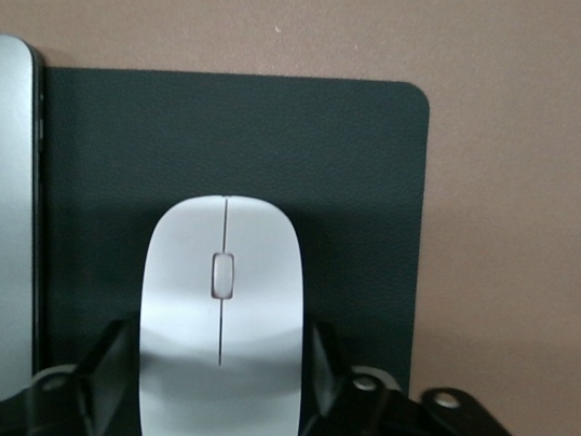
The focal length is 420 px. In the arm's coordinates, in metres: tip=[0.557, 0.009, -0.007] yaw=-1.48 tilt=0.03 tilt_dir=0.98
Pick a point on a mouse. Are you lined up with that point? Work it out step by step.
Mouse: pixel (220, 323)
Spot straight below the gripper: (221, 339)
Gap right in the picture ≈ 0.002 m
Gap up in the picture ≈ 0.015 m
Picture right, in the arm's axes = (cos(yaw), sin(yaw)) = (cos(-1.48), sin(-1.48)) = (0.091, -0.996)
Picture up, in the arm's axes = (-sin(yaw), cos(yaw)) = (0.996, 0.091)
Move = gap right × picture right + gap up × picture up = 0.002 × (0.091, -0.996) + 0.015 × (0.996, 0.091) = (0.015, -0.001) m
New position = tip + move = (0.557, 0.009) + (0.015, -0.001) = (0.572, 0.008) m
Distance to move = √(0.015² + (-0.001)²) = 0.015 m
Lined up (within 0.02 m)? 0.015 < 0.02, so yes
